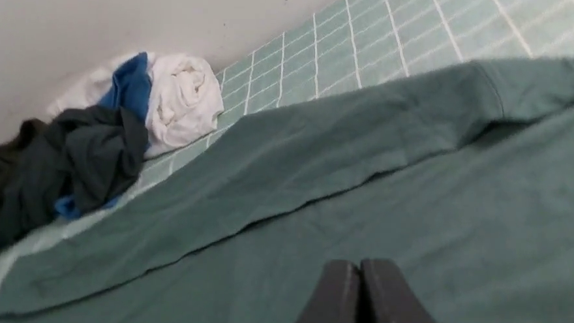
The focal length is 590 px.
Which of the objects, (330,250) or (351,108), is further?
(351,108)

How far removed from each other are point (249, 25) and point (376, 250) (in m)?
0.48

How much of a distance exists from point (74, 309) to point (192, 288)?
15.6cm

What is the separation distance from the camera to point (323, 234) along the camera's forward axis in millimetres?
438

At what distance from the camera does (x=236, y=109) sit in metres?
0.69

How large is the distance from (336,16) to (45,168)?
393 millimetres

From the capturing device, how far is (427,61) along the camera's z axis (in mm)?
520

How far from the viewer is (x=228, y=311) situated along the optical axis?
44.0 centimetres

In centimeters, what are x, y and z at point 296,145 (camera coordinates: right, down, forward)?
(0.8, -1.4, 51.9)

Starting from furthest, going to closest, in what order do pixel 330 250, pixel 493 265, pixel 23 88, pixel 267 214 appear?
pixel 23 88, pixel 267 214, pixel 330 250, pixel 493 265

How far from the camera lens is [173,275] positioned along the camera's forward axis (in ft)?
1.70

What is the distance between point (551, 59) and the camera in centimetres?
40.8

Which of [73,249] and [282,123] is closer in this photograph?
[282,123]

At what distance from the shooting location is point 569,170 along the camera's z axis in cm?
34.5

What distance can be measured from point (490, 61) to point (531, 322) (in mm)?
203

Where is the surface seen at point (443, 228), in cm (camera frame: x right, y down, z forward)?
(10.1, 4.3, 37.4)

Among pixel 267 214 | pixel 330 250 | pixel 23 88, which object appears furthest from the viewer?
pixel 23 88

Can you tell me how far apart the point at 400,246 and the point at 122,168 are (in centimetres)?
41.3

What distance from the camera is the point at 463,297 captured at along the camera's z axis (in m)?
0.33

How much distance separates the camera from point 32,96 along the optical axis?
875mm

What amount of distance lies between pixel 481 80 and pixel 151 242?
334 mm

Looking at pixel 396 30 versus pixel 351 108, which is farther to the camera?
pixel 396 30

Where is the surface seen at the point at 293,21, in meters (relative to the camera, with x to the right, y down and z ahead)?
(0.008, -0.185, 0.784)
